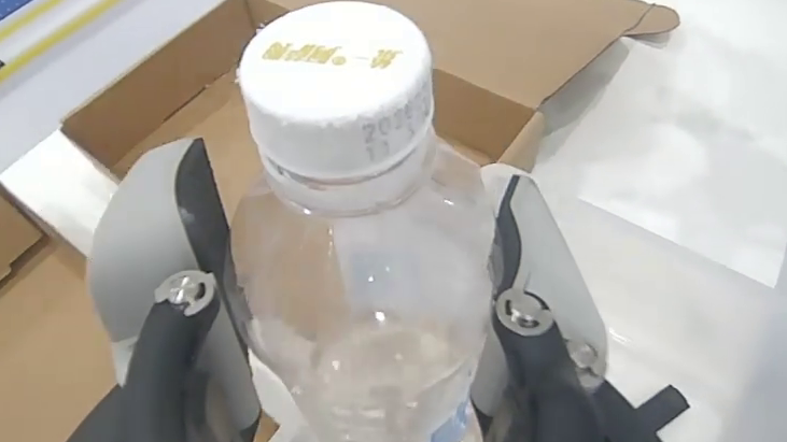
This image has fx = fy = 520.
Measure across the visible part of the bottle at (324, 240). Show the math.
Real span ≈ 5.6 cm
Edges: (232, 238), (491, 245)
Span in pixels = √((491 - 232)² + (245 - 238)²) = 259 px
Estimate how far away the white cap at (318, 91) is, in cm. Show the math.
Real span ≈ 3.1 cm
Edges: (244, 97), (430, 84)
Span in pixels = √((430 - 244)² + (97 - 84)²) = 186 px
Distance = focal length · real span / span in pixels = 520 · 3.1 / 186 = 8.7 cm
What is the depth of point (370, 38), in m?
0.09
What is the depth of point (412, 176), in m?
0.10
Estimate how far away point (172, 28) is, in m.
2.00
